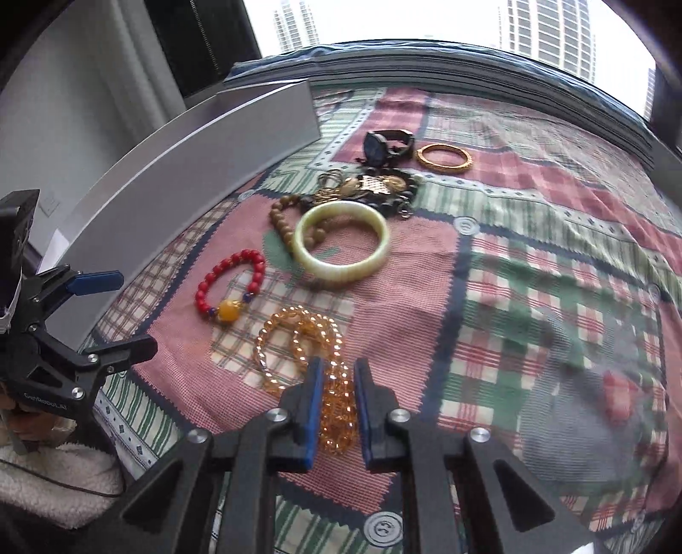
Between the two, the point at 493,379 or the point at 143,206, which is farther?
the point at 143,206

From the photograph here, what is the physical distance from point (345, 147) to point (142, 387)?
35.4 cm

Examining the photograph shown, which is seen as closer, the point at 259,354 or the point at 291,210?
the point at 259,354

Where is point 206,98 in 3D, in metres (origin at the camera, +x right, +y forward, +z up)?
(-0.450, 0.629, 0.678)

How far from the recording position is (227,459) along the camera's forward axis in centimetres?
5.8

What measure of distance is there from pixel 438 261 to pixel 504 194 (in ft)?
0.401

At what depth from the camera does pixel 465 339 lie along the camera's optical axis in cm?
14.8

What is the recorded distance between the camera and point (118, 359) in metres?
0.107

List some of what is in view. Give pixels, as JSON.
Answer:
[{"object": "amber bead strand", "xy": [302, 345]}]

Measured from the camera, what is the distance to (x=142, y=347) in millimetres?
123

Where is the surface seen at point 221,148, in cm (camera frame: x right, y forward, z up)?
(-13.4, 25.0, 17.0)

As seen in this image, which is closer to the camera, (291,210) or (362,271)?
(362,271)

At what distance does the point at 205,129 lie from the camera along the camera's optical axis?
8.65 inches

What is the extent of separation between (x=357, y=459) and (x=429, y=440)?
83 mm

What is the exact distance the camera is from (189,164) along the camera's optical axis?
0.766 ft

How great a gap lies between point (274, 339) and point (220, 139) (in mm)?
237

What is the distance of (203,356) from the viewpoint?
17.3cm

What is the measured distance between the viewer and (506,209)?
0.199m
